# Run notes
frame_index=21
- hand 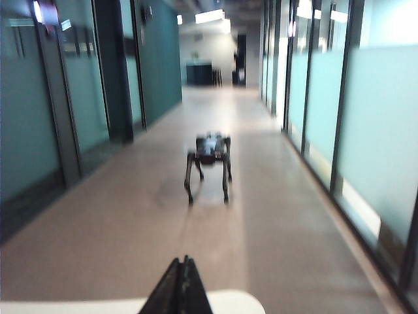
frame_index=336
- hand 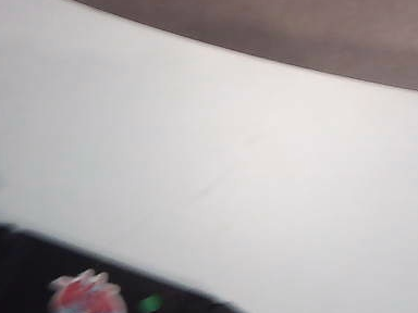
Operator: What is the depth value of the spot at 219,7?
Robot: Roughly 131cm.
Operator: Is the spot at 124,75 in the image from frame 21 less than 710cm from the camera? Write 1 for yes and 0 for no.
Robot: 1
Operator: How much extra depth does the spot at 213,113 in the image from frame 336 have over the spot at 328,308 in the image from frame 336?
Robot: Close to 7cm.
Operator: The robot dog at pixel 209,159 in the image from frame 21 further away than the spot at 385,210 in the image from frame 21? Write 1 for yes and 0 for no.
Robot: 1
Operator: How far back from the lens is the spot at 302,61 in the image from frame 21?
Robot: The camera is 309cm from the spot at 302,61 in the image from frame 21.
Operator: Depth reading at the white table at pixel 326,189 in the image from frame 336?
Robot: 36cm.
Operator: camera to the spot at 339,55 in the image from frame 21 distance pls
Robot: About 208cm.
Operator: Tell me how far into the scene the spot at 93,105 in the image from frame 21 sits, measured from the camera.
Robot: 290cm, roughly.
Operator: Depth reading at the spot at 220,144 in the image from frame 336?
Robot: That's 38cm.
